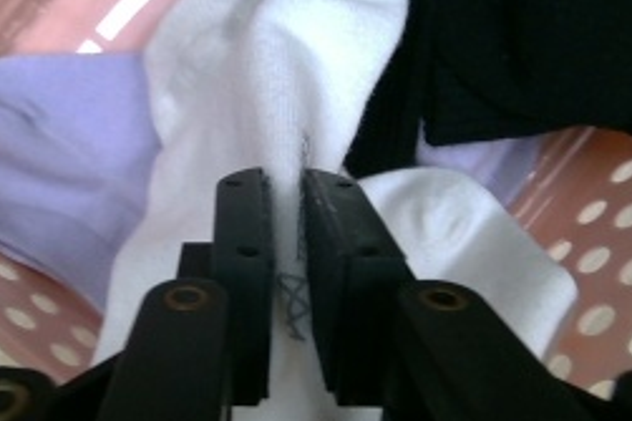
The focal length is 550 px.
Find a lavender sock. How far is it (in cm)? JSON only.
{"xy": [49, 112], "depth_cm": 17.0}
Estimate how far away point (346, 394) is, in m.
0.085
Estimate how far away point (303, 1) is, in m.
0.125
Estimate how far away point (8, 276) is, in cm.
15.5
